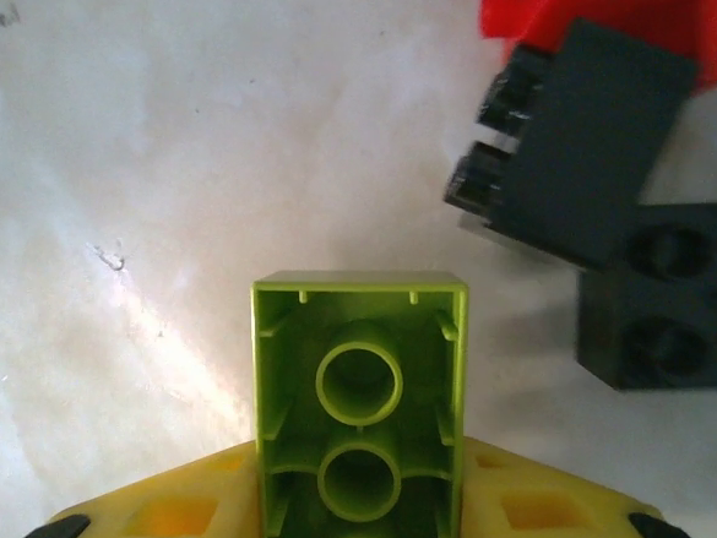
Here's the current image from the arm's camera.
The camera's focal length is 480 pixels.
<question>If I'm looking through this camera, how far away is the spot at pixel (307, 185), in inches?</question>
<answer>4.0in</answer>
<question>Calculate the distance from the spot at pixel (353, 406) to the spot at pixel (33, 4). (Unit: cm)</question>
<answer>10.9cm</answer>
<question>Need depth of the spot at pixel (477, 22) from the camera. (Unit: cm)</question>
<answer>9.8cm</answer>
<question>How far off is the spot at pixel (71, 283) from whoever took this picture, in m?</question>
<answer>0.109m</answer>
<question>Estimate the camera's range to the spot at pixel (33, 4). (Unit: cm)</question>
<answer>10.4cm</answer>
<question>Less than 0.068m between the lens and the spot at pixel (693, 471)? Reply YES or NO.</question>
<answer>NO</answer>
